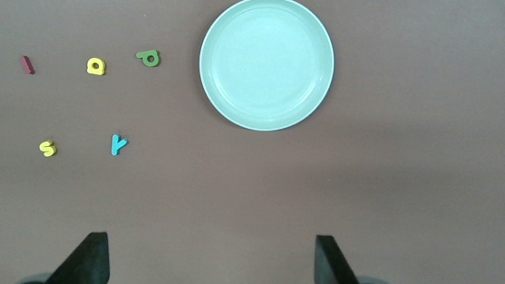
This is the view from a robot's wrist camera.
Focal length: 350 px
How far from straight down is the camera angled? 17°
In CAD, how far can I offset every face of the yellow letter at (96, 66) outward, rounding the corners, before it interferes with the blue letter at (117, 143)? 9.8 cm
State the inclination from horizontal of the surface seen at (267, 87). 1°
